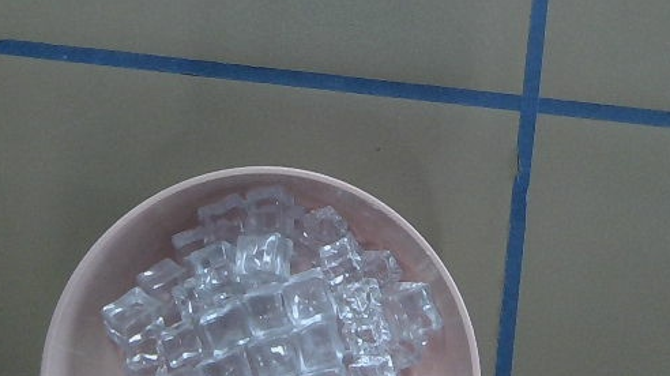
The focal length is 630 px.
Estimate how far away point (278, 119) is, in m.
0.393
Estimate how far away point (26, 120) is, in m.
0.393
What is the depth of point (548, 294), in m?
0.387
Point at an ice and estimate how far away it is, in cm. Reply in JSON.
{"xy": [273, 356], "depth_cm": 32.7}
